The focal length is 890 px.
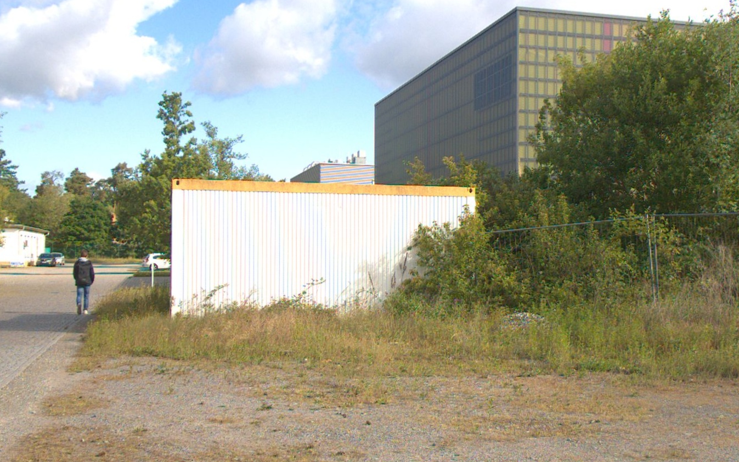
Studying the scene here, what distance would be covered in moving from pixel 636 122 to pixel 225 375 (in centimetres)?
1219

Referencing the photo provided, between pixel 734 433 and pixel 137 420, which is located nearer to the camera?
pixel 734 433

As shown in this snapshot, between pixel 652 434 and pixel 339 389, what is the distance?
12.6ft

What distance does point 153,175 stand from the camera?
70951 mm

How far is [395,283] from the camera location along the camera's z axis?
17.8 m

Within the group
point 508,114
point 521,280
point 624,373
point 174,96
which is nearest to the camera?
point 624,373

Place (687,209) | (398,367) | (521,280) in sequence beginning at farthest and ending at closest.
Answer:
(687,209), (521,280), (398,367)

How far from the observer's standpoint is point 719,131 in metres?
17.6

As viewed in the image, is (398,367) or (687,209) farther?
(687,209)

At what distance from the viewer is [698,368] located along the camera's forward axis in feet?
35.7

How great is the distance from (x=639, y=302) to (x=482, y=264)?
3397 mm

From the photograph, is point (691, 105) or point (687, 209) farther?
point (687, 209)

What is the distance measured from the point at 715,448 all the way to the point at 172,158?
2703 inches

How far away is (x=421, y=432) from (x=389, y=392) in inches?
81.5

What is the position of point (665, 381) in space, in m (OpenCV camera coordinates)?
(3.44, 1.66, 10.14)

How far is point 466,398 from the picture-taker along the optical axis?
9.15 m

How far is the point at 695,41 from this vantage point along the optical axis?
19.9 m

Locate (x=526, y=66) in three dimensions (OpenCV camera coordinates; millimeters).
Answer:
(6025, -6016, 33819)

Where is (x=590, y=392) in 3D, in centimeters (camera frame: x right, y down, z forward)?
(238, 166, 942)

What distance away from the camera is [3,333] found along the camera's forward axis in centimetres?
1735

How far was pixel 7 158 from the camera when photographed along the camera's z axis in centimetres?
4300

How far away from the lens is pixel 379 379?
1018 cm

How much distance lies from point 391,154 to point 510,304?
3527 centimetres
